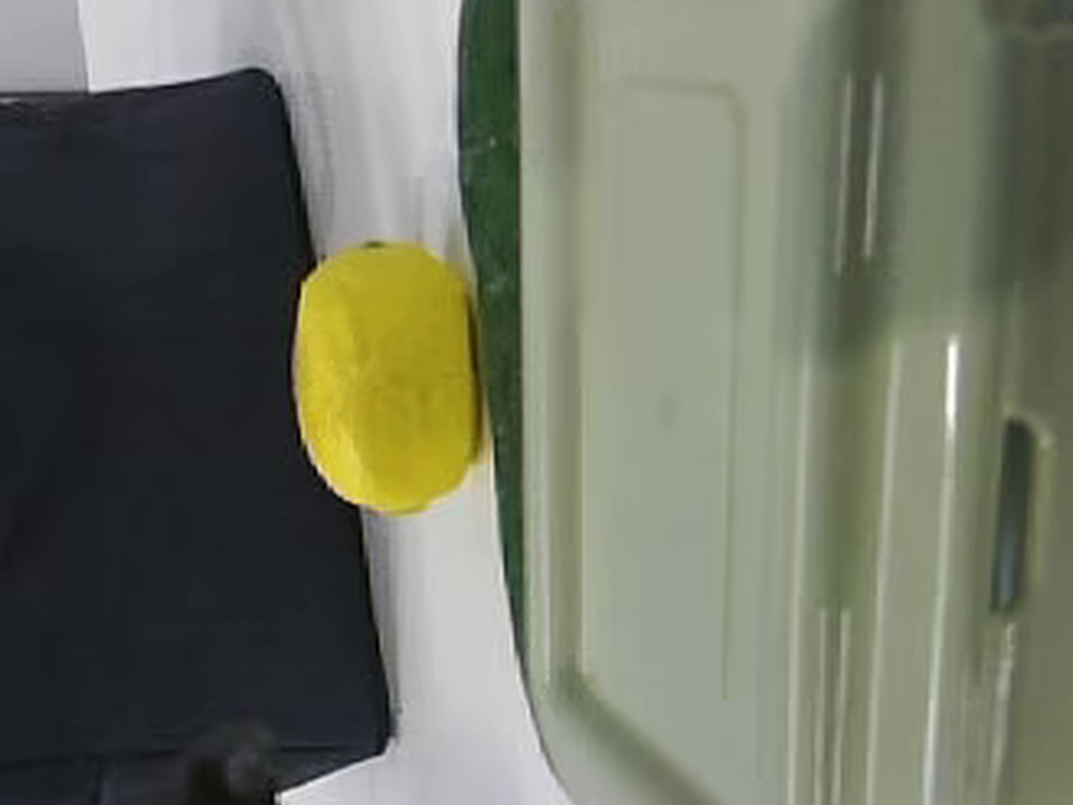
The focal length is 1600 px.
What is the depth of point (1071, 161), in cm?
13.9
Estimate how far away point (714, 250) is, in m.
0.17
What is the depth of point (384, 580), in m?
0.50
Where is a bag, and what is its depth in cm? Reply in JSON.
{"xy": [14, 535], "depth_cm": 44.3}
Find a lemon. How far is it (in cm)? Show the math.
Location: (384, 348)
Endpoints: (387, 247), (387, 512)
Span in pixels = 512 - 247 = 265 px
Real span ≈ 6.5 cm
Distance from the camera = focal length · real span / span in pixels = 1600 · 6.5 / 265 = 39.2 cm
